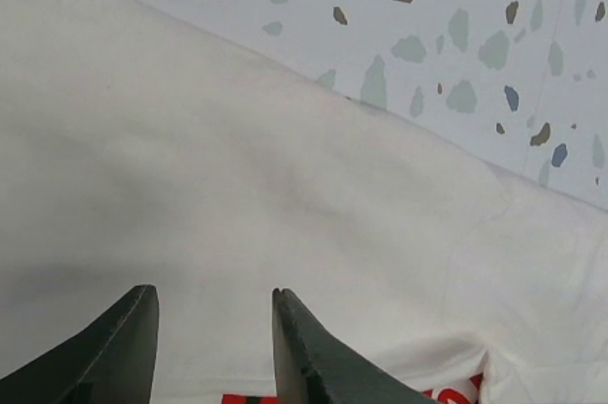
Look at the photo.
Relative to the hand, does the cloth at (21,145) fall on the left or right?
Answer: Left.
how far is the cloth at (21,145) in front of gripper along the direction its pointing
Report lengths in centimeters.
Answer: Around 4.5 centimeters.
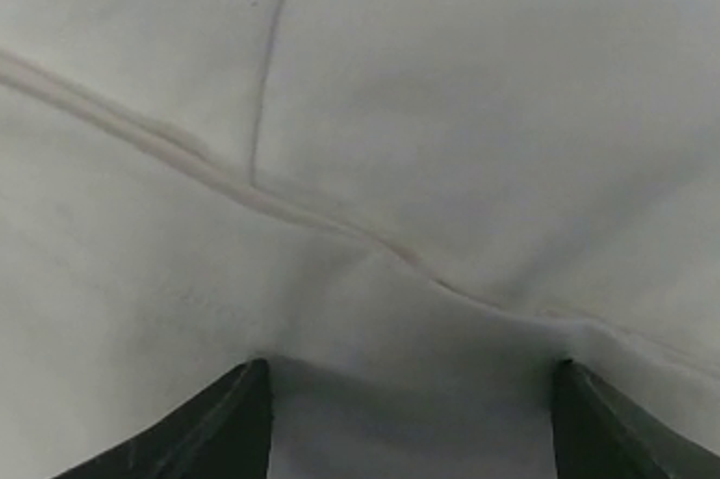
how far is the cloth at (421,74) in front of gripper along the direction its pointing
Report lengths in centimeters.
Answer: Around 3.3 centimeters.
